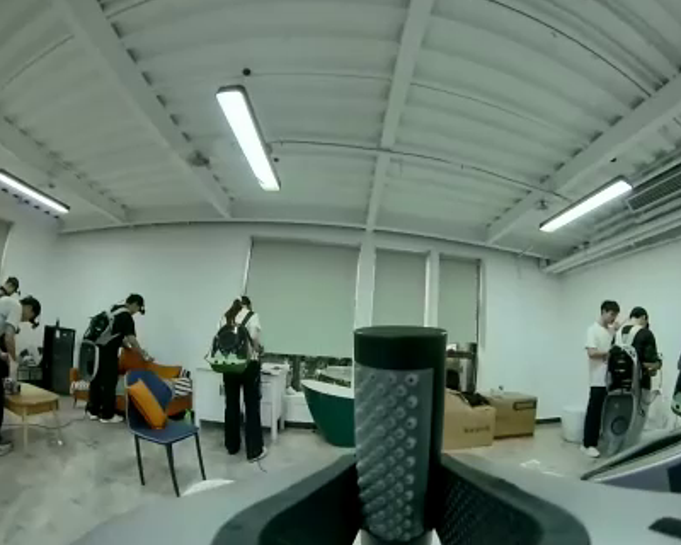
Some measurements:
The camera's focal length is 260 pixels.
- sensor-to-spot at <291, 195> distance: 3.17 m
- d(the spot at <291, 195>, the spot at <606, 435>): 4.09 m
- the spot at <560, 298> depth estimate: 3.28 m
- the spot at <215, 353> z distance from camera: 1.97 m
